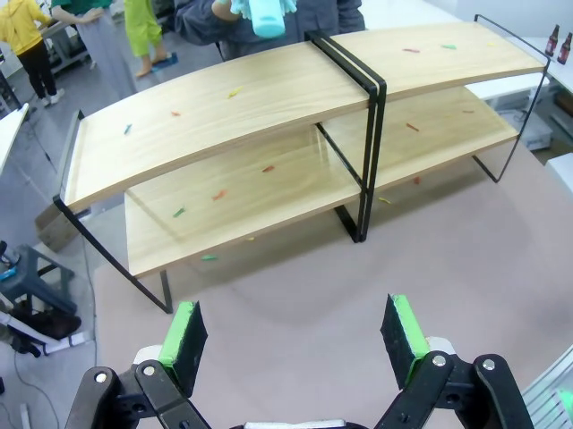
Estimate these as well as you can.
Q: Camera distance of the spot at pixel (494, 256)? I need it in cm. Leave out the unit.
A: 58.5
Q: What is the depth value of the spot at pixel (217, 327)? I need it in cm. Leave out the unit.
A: 57.2
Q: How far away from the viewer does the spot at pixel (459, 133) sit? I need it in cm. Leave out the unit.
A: 57.0
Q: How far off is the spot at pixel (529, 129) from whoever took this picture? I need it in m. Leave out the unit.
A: 1.677
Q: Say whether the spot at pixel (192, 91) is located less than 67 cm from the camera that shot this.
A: yes
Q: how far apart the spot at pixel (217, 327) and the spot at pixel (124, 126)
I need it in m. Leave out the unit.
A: 0.385
